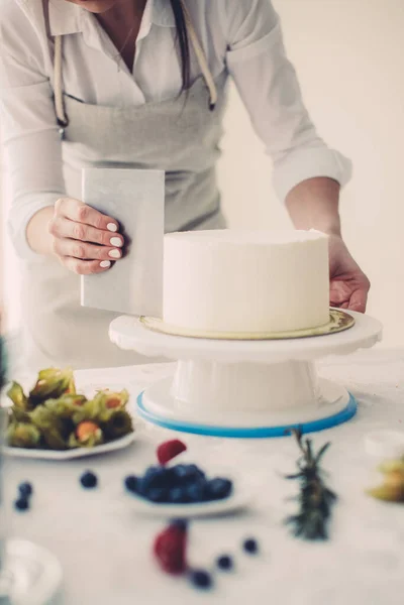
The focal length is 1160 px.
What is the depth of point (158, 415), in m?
1.147
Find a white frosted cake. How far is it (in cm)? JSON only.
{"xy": [245, 280], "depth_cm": 112.6}
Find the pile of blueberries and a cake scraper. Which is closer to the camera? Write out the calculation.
Pile of blueberries: at (179, 485), depth ≈ 93.4 cm
Cake scraper: at (138, 236), depth ≈ 122.5 cm
Compare the depths: 93.4 < 122.5
Closer to the camera: pile of blueberries
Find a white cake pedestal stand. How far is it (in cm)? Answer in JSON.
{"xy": [245, 381], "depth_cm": 113.2}
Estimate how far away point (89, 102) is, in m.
1.571
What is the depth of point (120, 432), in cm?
106.4
